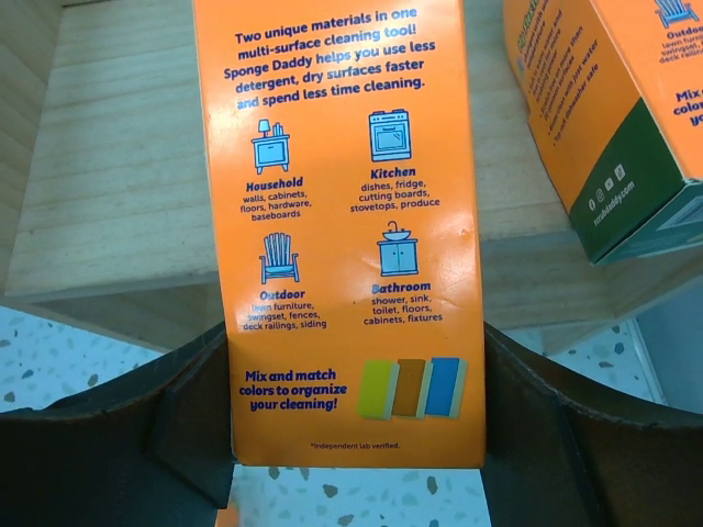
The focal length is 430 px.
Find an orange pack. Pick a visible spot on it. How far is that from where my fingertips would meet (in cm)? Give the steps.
Where the fingertips would meet: pixel (356, 322), depth ≈ 14.9 cm
Orange pack: pixel (335, 101), depth ≈ 10.6 cm
Forward = object depth - fingertip depth = 10.6 - 14.9 = -4.3 cm
Right of the fingertips ≈ -0.5 cm
Down from the fingertips ≈ -5.9 cm
Straight-line distance = √(forward² + right² + down²) = √((-4.3)² + (-0.5)² + (-5.9)²) = 7.3 cm
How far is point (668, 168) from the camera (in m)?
0.118
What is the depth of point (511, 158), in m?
0.194
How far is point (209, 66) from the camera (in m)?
0.110
